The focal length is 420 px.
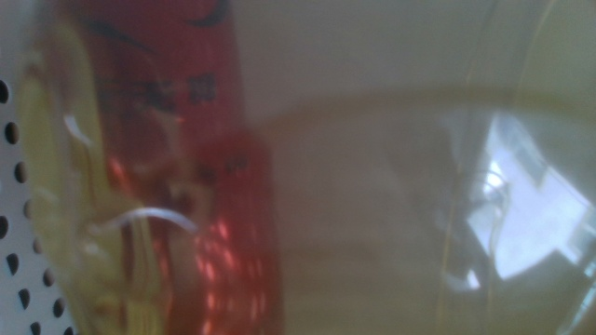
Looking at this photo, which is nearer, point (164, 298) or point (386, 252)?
point (164, 298)

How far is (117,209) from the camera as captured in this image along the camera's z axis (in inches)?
7.71

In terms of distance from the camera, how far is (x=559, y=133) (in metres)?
0.195

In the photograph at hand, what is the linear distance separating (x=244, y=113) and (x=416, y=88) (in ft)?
0.298

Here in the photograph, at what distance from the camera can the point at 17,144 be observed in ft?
0.613

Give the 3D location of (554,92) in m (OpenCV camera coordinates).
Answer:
(0.113, -0.034, 0.190)

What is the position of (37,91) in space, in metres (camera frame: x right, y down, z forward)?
(-0.116, -0.034, 0.185)

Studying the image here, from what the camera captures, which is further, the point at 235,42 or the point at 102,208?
the point at 235,42

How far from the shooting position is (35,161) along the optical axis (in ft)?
0.631

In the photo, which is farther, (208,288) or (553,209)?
(553,209)

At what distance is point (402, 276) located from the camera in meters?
0.198

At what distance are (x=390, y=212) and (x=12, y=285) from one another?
16.9 centimetres

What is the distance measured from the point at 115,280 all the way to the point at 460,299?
0.148 m

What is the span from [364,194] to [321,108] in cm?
4.9

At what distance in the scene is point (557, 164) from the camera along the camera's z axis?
0.198 metres

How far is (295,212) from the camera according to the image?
212mm

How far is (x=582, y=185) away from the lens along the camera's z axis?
0.648 feet
